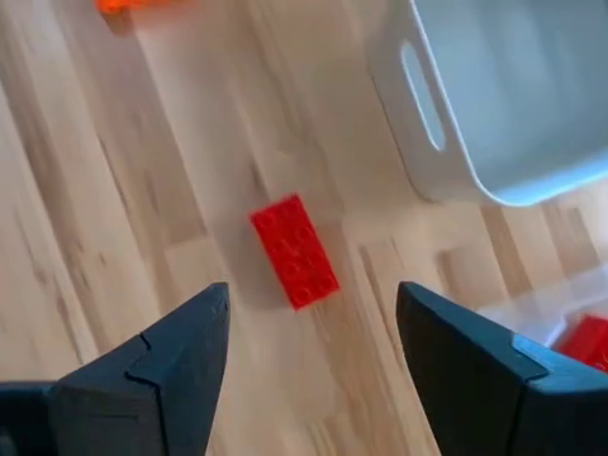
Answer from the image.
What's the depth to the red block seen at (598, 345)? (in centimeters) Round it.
27 cm.
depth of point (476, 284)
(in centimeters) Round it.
29 cm.
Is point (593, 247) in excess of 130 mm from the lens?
Yes.
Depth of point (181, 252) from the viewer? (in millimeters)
250 mm.
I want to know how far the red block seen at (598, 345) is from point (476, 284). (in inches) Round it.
3 in.
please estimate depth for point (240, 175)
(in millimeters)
257 mm.
